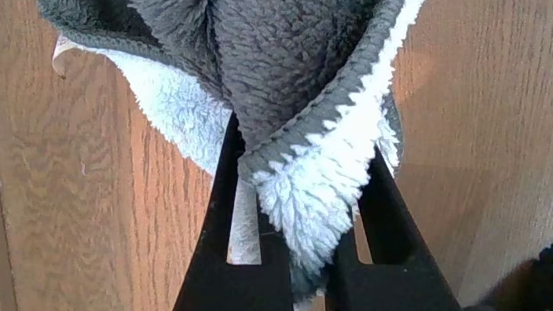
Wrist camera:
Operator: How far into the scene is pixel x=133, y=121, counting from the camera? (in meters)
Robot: 0.485 meters
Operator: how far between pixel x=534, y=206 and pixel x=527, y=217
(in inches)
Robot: 0.6 inches
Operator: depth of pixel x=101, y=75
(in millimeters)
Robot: 463 millimeters
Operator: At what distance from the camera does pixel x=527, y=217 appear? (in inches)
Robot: 21.7 inches
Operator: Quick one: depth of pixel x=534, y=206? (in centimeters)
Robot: 54.5 centimeters
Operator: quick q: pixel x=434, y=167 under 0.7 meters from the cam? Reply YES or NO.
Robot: YES
